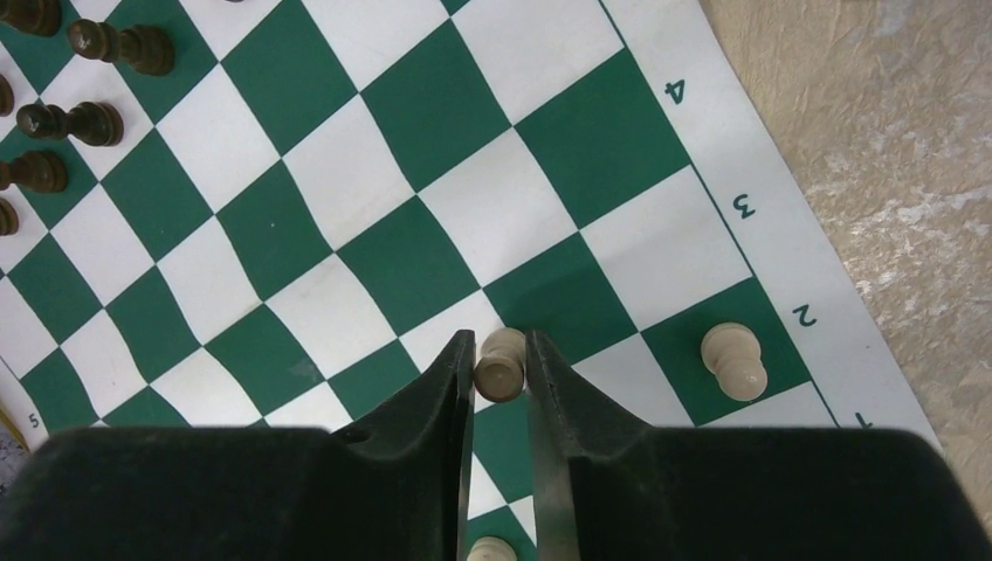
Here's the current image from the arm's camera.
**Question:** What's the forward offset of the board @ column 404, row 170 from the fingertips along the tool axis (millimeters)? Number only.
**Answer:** 49

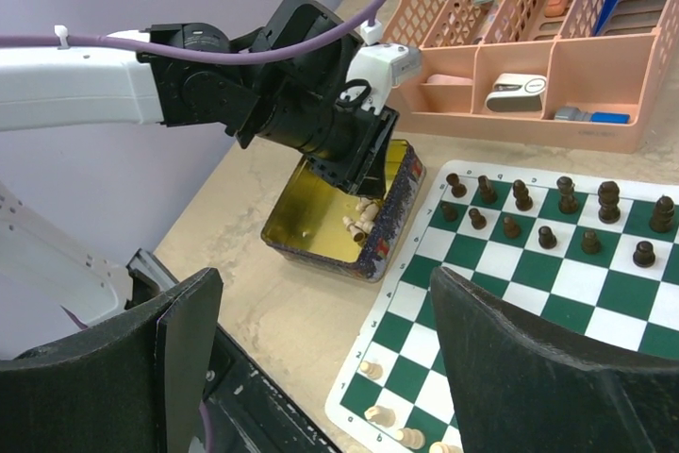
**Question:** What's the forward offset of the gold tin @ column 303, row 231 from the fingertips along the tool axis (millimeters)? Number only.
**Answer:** 287

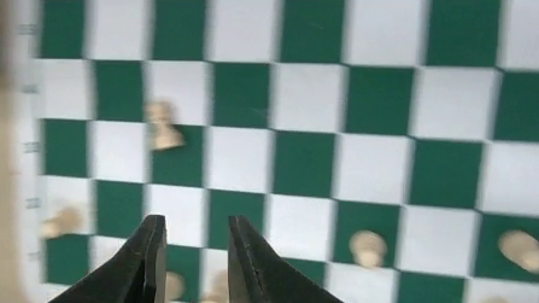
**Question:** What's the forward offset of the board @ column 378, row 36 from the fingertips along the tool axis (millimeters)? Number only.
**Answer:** 142

